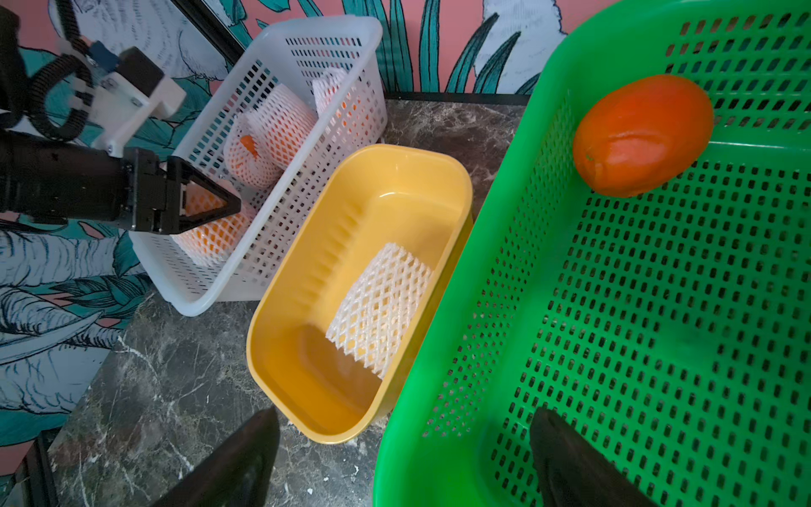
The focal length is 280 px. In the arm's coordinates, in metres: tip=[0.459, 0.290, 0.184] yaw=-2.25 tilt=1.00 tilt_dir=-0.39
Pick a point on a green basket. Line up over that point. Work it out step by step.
Green basket: at (658, 350)
Spot straight below the gripper: (481, 420)
Error right in the image ≈ 0.124 m
Error up in the image ≈ 0.041 m
Image right, in the arm's axes = (cos(yaw), sin(yaw)) = (cos(-2.25), sin(-2.25)) = (-0.628, -0.778)
Image up, in the arm's axes = (-sin(yaw), cos(yaw)) = (0.778, -0.628)
Move = error right × image right + error up × image up = 0.124 × (-0.628, -0.778) + 0.041 × (0.778, -0.628) = (-0.046, -0.122) m
New position = tip + move = (0.459, 0.290) + (-0.046, -0.122) = (0.413, 0.168) m
Length of the move = √((-0.046)² + (-0.122)²) = 0.130 m
Lined up before the move (within 0.02 m)? 0.130 ≥ 0.02, so no
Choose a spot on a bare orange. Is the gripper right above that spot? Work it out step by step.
Bare orange: at (642, 133)
Spot straight below the gripper: (481, 420)
Error right in the image ≈ 0.134 m
Error up in the image ≈ 0.157 m
Image right, in the arm's axes = (cos(yaw), sin(yaw)) = (cos(-2.25), sin(-2.25)) = (-0.628, -0.778)
Image up, in the arm's axes = (-sin(yaw), cos(yaw)) = (0.778, -0.628)
Move = error right × image right + error up × image up = 0.134 × (-0.628, -0.778) + 0.157 × (0.778, -0.628) = (0.038, -0.203) m
New position = tip + move = (0.459, 0.290) + (0.038, -0.203) = (0.497, 0.087) m
Length of the move = √(0.038² + (-0.203)²) = 0.207 m
Lined up (within 0.02 m)? 0.207 ≥ 0.02, so no
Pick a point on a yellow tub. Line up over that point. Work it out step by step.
Yellow tub: at (395, 175)
Spot straight below the gripper: (481, 420)
Error right in the image ≈ -0.062 m
Error up in the image ≈ 0.225 m
Image right, in the arm's axes = (cos(yaw), sin(yaw)) = (cos(-2.25), sin(-2.25)) = (-0.628, -0.778)
Image up, in the arm's axes = (-sin(yaw), cos(yaw)) = (0.778, -0.628)
Move = error right × image right + error up × image up = -0.062 × (-0.628, -0.778) + 0.225 × (0.778, -0.628) = (0.214, -0.093) m
New position = tip + move = (0.459, 0.290) + (0.214, -0.093) = (0.673, 0.197) m
Length of the move = √(0.214² + (-0.093)²) = 0.233 m
Lined up before the move (within 0.02 m)? 0.233 ≥ 0.02, so no
